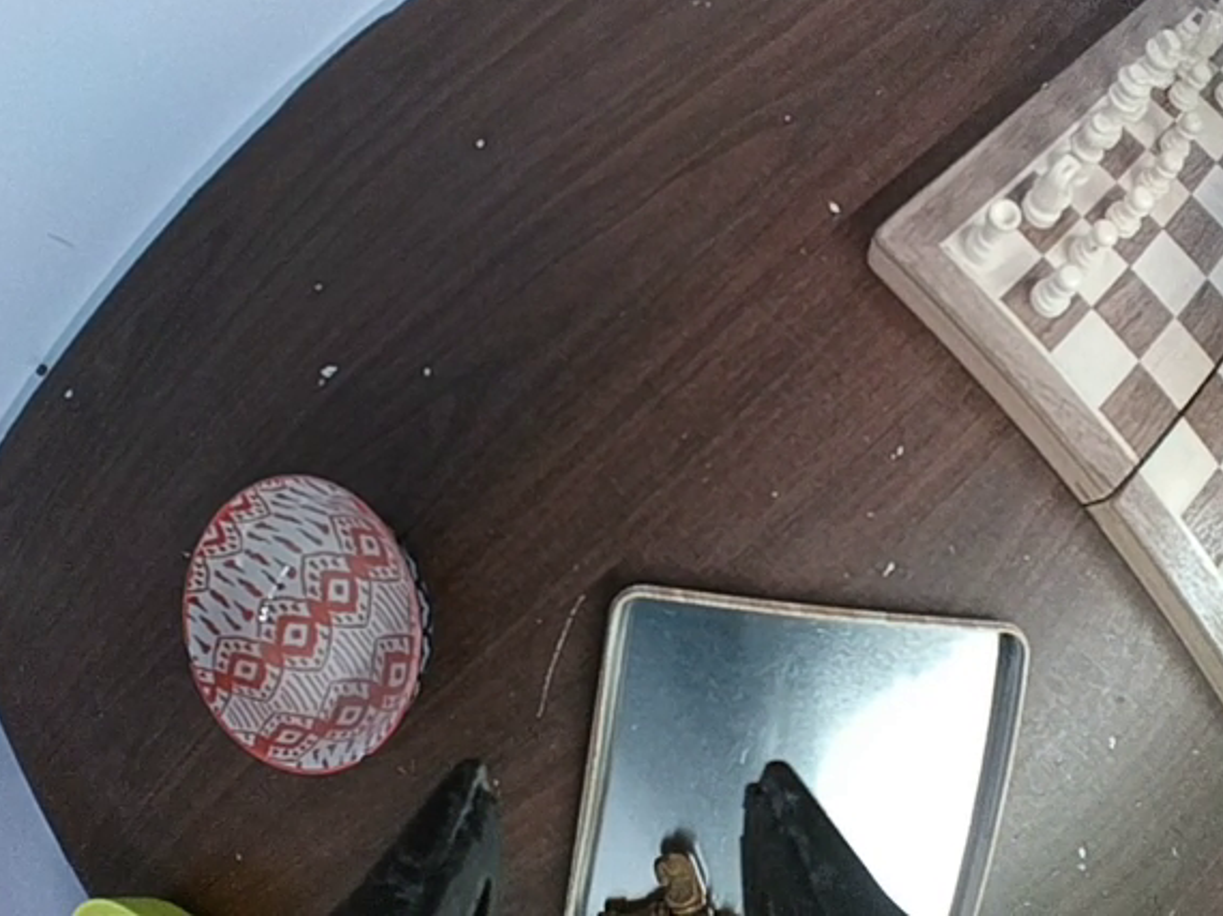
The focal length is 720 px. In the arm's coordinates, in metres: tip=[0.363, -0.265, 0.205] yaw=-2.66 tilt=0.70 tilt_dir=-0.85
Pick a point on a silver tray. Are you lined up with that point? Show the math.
Silver tray: pixel (891, 711)
Where the gripper would land if it went straight down: (713, 674)
Error right in the image ≈ 0.072 m
Error up in the image ≈ -0.018 m
Image right, in the arm's axes = (cos(yaw), sin(yaw)) = (cos(-2.66), sin(-2.66)) = (-0.886, -0.463)
Image up, in the arm's axes = (-sin(yaw), cos(yaw)) = (0.463, -0.886)
Move = error right × image right + error up × image up = 0.072 × (-0.886, -0.463) + (-0.018) × (0.463, -0.886) = (-0.072, -0.017) m
Goal = tip + move = (0.363, -0.265) + (-0.072, -0.017) = (0.291, -0.282) m
Distance to move = √((-0.072)² + (-0.017)²) = 0.074 m
Lined up (within 0.02 m)? 0.074 ≥ 0.02, so no
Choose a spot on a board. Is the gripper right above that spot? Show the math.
Board: pixel (1136, 389)
Where the gripper would land if it went straight down: (713, 674)
Error right in the image ≈ 0.180 m
Error up in the image ≈ 0.102 m
Image right, in the arm's axes = (cos(yaw), sin(yaw)) = (cos(-2.66), sin(-2.66)) = (-0.886, -0.463)
Image up, in the arm's axes = (-sin(yaw), cos(yaw)) = (0.463, -0.886)
Move = error right × image right + error up × image up = 0.180 × (-0.886, -0.463) + 0.102 × (0.463, -0.886) = (-0.112, -0.174) m
Goal = tip + move = (0.363, -0.265) + (-0.112, -0.174) = (0.251, -0.439) m
Distance to move = √((-0.112)² + (-0.174)²) = 0.207 m
Lined up (within 0.02 m)? 0.207 ≥ 0.02, so no
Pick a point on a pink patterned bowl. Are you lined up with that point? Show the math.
Pink patterned bowl: pixel (305, 606)
Where the gripper would land if it went straight down: (713, 674)
Error right in the image ≈ -0.181 m
Error up in the image ≈ 0.021 m
Image right, in the arm's axes = (cos(yaw), sin(yaw)) = (cos(-2.66), sin(-2.66)) = (-0.886, -0.463)
Image up, in the arm's axes = (-sin(yaw), cos(yaw)) = (0.463, -0.886)
Move = error right × image right + error up × image up = -0.181 × (-0.886, -0.463) + 0.021 × (0.463, -0.886) = (0.170, 0.065) m
Goal = tip + move = (0.363, -0.265) + (0.170, 0.065) = (0.533, -0.200) m
Distance to move = √(0.170² + 0.065²) = 0.182 m
Lined up (within 0.02 m)? 0.182 ≥ 0.02, so no
